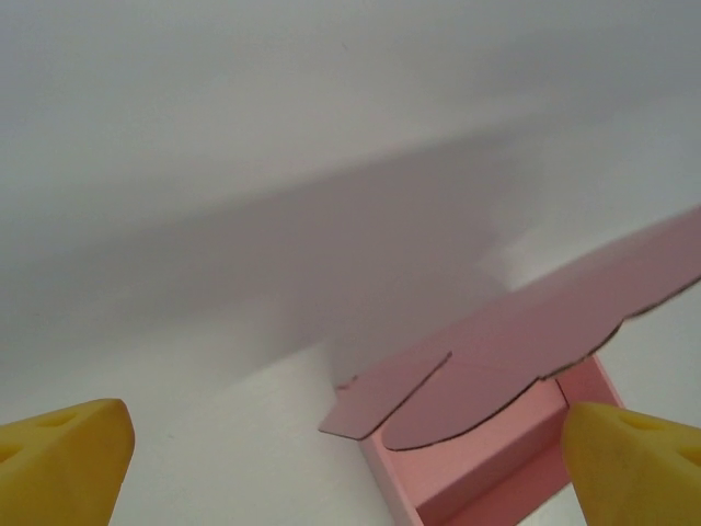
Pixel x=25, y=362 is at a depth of 9 inches.
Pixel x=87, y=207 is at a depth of 10 inches.
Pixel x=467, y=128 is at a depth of 14 inches.
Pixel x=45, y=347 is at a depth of 9 inches.
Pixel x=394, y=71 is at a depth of 14 inches.
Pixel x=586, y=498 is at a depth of 3 inches.
